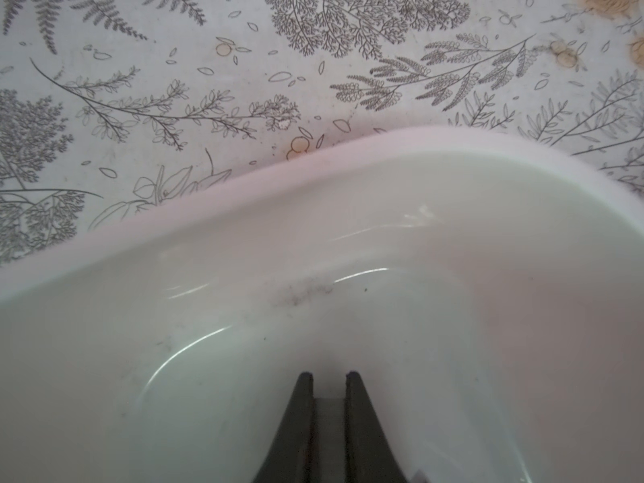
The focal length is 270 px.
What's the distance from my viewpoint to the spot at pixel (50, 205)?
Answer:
0.119 m.
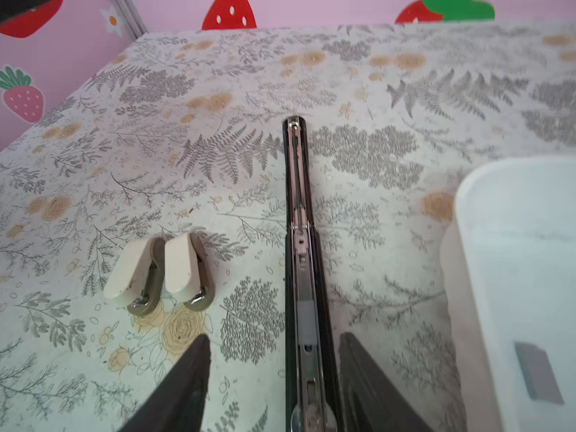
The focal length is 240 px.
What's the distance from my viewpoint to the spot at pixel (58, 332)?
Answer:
0.219 m.
